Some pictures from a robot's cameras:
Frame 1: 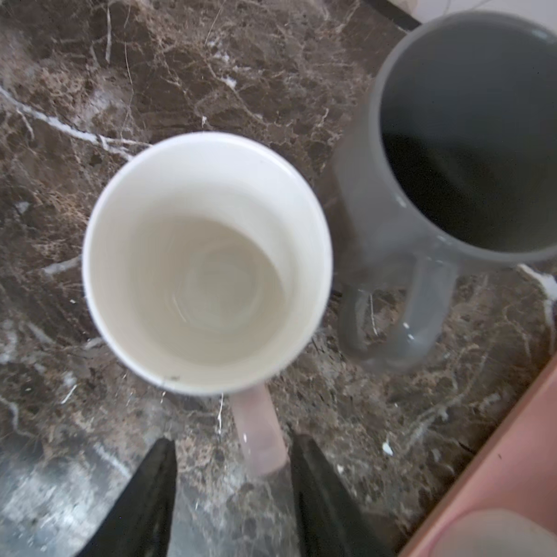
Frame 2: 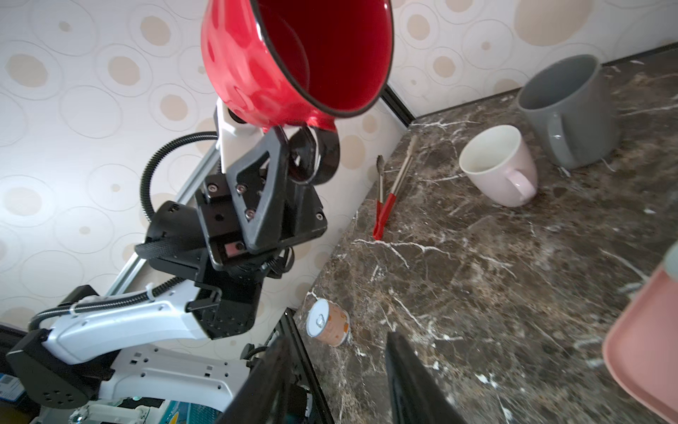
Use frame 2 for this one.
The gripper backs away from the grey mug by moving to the left.
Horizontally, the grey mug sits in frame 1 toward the right.
